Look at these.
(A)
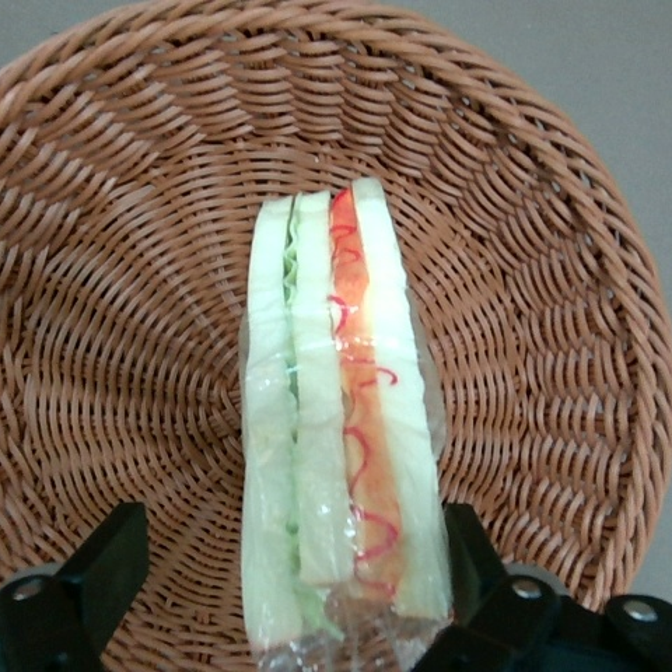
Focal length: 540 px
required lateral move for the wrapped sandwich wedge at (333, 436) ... right
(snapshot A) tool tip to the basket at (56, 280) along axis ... 7.5 cm
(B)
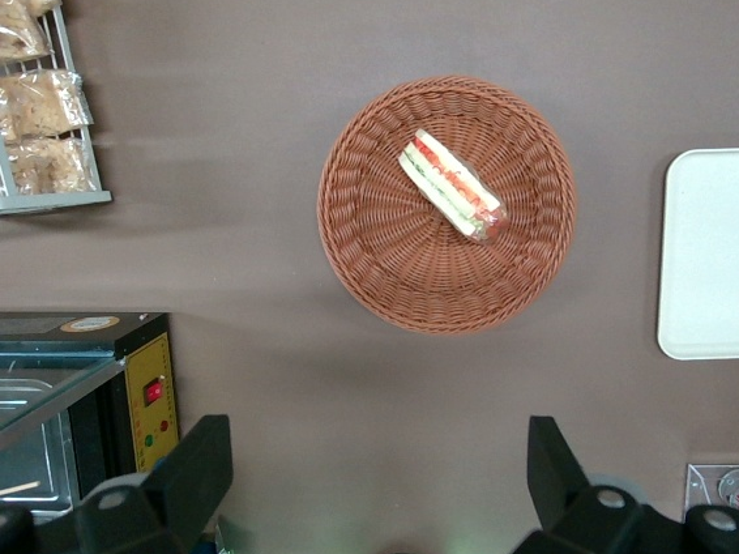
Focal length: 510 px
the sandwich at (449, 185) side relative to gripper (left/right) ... right
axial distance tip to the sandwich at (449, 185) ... 38.0 cm
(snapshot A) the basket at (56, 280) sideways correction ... left by 10.6 cm
